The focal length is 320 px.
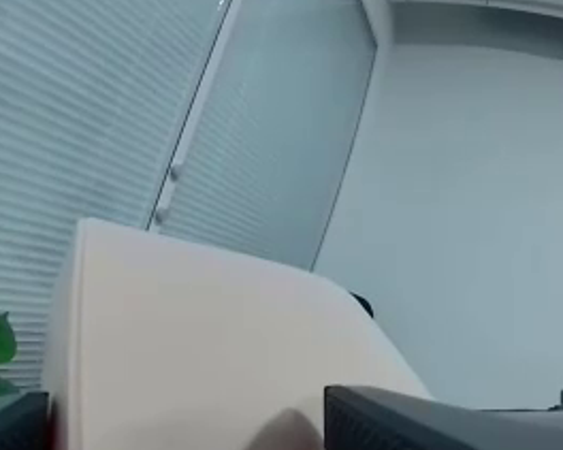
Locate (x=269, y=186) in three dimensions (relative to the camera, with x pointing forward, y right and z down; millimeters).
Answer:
(1100, -37, -130)

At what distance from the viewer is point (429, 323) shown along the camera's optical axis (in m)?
1.526

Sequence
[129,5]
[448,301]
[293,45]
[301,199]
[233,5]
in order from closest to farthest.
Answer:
[129,5], [233,5], [293,45], [301,199], [448,301]

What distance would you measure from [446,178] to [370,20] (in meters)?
0.881

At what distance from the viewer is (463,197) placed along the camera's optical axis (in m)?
1.605

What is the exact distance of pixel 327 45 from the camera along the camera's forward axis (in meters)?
1.233

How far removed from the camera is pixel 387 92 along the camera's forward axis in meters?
1.822

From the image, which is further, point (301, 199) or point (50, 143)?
point (301, 199)

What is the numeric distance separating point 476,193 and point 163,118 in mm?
1557

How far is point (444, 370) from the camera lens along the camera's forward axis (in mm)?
1473

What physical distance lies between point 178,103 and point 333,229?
115.9cm

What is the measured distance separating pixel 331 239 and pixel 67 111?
4.567 feet

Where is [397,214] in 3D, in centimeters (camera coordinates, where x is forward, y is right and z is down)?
(164.7, 58.3, -5.5)

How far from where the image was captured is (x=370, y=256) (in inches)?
64.27

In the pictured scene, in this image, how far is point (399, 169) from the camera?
5.554ft

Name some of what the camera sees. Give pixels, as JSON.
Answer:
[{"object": "folder", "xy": [195, 361]}]

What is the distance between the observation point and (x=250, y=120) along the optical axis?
92.0 centimetres

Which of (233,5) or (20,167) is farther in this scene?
(233,5)
